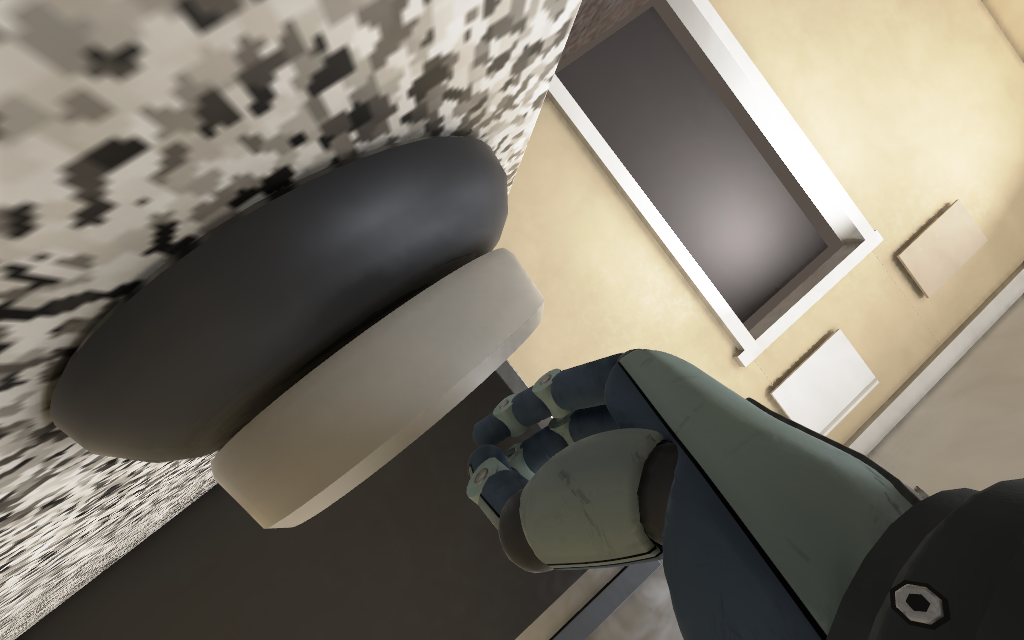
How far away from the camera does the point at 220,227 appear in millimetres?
65

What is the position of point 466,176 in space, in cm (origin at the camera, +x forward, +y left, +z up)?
(9.2, 1.0, 3.3)

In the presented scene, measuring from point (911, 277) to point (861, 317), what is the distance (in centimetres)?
46.7

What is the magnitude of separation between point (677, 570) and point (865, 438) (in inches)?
128.17

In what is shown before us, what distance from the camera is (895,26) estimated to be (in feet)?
8.795

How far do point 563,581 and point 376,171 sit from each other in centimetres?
57.7

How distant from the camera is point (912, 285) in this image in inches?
102.14

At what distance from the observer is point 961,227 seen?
2.613m

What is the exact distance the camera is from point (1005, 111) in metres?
2.780

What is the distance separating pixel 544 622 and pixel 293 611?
0.384m

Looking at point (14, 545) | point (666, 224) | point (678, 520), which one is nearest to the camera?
point (678, 520)

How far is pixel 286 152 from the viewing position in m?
0.062

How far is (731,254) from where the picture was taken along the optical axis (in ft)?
8.587

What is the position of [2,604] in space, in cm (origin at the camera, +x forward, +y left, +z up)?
(21.7, 27.5, -15.3)

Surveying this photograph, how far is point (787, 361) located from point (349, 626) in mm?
2703

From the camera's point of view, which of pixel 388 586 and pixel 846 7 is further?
pixel 846 7

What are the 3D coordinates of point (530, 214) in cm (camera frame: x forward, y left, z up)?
(224.9, -10.3, 58.9)

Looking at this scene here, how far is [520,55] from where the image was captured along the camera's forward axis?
0.085m

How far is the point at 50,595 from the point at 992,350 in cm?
395.0

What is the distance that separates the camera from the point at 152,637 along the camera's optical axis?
0.446 m

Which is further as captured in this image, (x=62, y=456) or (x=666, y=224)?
(x=666, y=224)

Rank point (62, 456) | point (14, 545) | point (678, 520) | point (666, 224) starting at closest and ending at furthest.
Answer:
1. point (678, 520)
2. point (62, 456)
3. point (14, 545)
4. point (666, 224)
